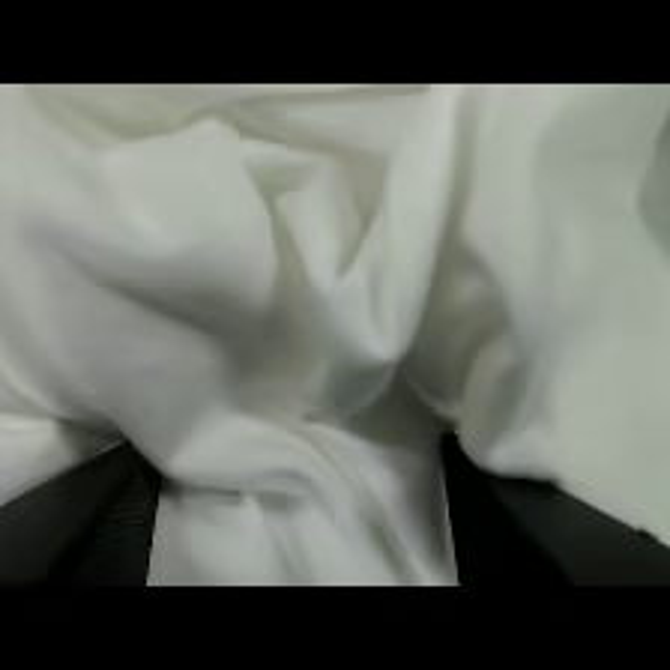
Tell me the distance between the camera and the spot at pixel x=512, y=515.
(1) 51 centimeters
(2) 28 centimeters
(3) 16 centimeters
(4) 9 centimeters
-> (4)
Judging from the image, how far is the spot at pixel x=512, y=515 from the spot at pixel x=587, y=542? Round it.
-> 1 centimeter.
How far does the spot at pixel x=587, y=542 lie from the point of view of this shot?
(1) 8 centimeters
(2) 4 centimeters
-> (1)
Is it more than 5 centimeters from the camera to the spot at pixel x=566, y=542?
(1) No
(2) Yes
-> (2)
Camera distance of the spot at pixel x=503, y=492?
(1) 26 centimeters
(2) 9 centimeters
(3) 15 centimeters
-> (2)
